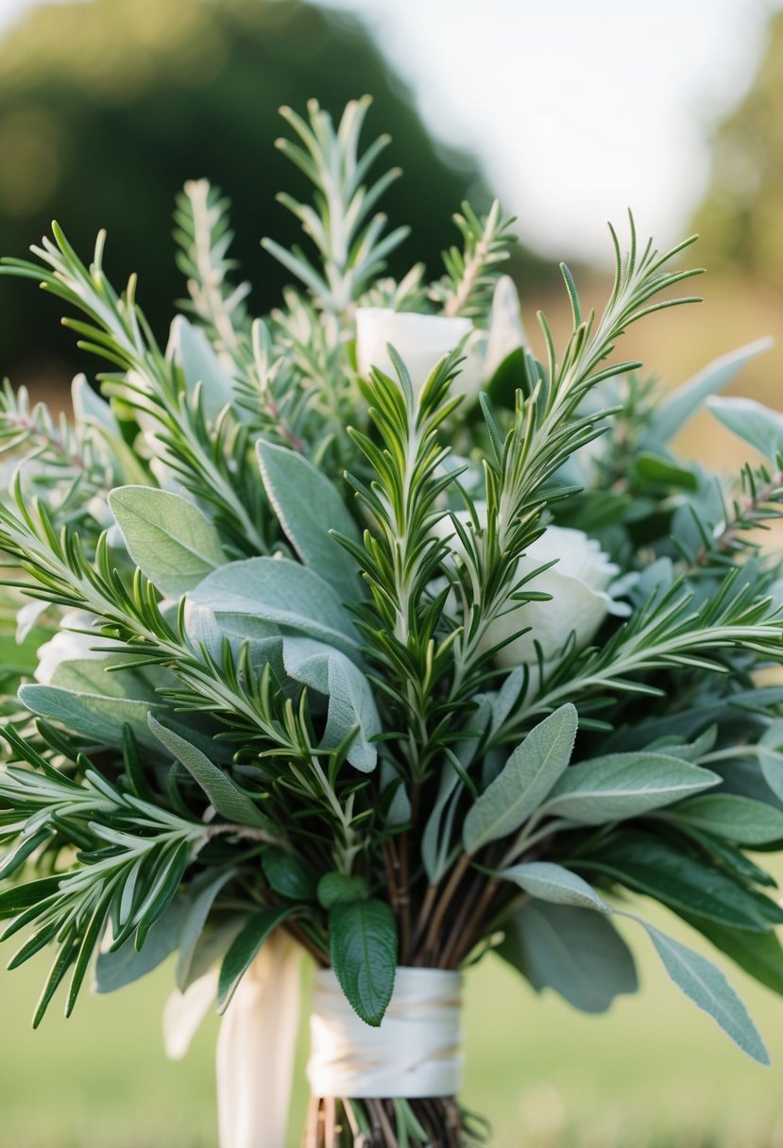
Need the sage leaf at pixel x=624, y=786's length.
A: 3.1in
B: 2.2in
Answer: B: 2.2in
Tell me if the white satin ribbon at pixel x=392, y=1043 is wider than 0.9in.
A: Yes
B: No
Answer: A: Yes
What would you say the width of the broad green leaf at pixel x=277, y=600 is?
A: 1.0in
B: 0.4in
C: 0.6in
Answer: A: 1.0in
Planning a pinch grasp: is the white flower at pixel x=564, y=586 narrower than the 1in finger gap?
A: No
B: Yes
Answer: A: No
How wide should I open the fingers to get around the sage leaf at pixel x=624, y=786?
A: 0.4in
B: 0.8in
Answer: B: 0.8in
